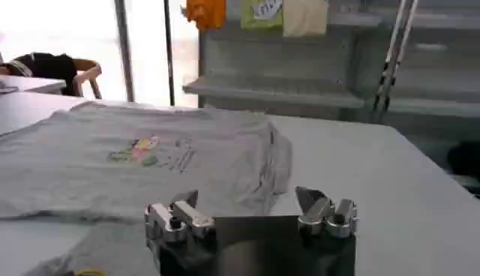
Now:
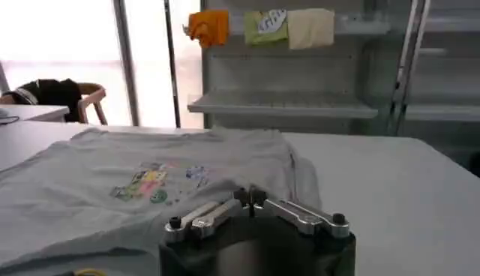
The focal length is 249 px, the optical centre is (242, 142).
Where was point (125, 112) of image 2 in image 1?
[121, 88]
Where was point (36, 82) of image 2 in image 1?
[31, 56]
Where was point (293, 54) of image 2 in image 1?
[287, 42]
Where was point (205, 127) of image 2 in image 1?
[199, 106]
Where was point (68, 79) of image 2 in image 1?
[64, 55]
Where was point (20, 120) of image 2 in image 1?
[19, 90]
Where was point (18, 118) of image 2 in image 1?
[17, 89]
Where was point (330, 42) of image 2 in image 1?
[323, 32]
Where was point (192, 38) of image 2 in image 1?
[189, 20]
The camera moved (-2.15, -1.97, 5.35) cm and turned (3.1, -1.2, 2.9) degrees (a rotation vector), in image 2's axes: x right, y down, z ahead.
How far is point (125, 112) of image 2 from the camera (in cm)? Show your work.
Same point in image 1: (121, 88)
Lens distortion: small
Corrected for the turn = (121, 88) rotated by (-3.1, 1.2, -2.9) degrees = (126, 108)
Parallax in y = 108 − 112 = -4 px, too small to triangulate
Depth by eye ≈ 204.9 cm
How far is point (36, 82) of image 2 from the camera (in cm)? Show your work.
Same point in image 1: (31, 56)
Lens distortion: small
Corrected for the turn = (31, 56) rotated by (-3.1, 1.2, -2.9) degrees = (39, 82)
Parallax in x = 39 − 36 = 3 px, too small to triangulate
Depth by eye ≈ 172.2 cm
